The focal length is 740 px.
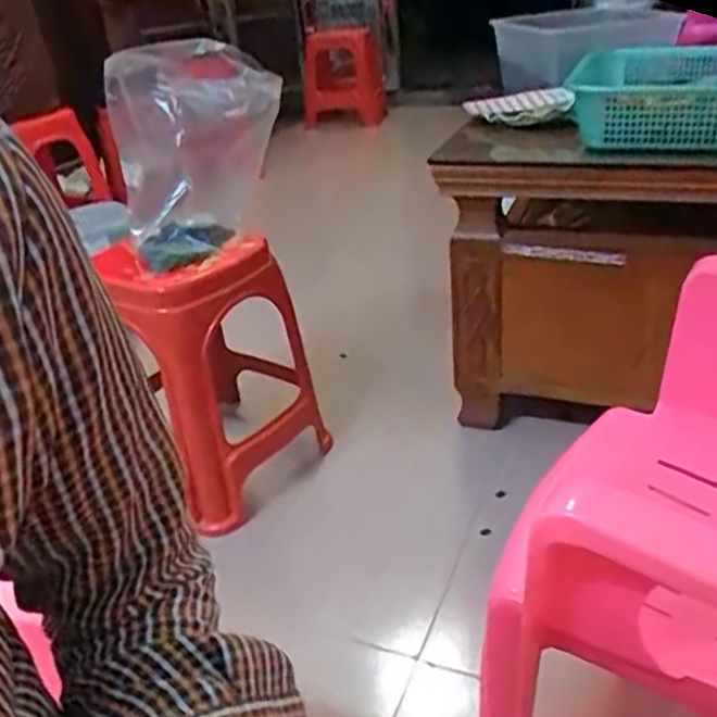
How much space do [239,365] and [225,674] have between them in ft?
3.794

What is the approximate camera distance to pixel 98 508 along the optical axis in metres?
0.309

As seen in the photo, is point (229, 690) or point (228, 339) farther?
point (228, 339)

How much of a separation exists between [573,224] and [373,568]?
81.8cm

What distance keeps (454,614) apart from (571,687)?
0.510 meters

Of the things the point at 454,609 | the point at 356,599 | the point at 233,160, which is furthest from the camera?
the point at 356,599

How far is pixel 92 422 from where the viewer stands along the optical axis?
0.288 meters

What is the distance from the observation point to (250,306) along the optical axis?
4.057ft

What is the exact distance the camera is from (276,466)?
5.134 ft

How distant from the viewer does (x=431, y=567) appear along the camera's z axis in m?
1.489

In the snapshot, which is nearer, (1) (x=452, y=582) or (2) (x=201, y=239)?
(2) (x=201, y=239)

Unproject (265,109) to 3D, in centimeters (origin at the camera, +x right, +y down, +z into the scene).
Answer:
(-15.2, -40.7, 121.3)

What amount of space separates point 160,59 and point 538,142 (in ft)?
1.893

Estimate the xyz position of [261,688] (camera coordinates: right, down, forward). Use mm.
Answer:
(-46, 156, 351)

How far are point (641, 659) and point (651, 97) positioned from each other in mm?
671

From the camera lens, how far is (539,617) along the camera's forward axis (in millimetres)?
622

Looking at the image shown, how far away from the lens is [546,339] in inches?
48.87

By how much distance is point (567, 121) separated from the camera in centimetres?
106.4

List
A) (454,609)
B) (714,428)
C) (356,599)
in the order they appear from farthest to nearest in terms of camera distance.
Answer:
(356,599)
(454,609)
(714,428)

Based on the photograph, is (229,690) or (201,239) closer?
(229,690)

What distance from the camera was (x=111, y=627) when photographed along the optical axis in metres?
0.358

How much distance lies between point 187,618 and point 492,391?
1.056 meters

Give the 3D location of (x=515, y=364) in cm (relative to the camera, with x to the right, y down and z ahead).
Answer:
(27.6, 1.1, 130.7)
